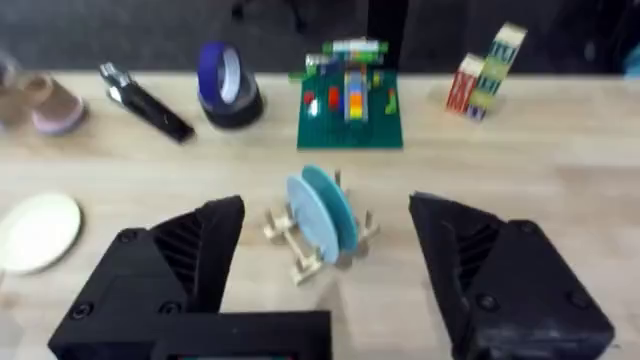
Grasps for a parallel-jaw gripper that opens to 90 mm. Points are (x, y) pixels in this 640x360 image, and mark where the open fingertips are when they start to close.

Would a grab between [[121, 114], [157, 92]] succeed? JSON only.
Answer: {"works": true}

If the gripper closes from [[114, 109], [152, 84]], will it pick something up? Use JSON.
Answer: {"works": true}

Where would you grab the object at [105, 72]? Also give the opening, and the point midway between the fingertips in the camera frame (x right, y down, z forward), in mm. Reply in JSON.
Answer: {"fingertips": [[127, 113], [153, 92]], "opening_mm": 53, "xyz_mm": [-291, -115, 581]}

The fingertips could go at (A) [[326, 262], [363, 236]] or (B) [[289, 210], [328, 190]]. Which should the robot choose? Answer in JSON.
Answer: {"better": "B", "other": "slips"}

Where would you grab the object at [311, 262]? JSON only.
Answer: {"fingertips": [[248, 219], [318, 182]]}

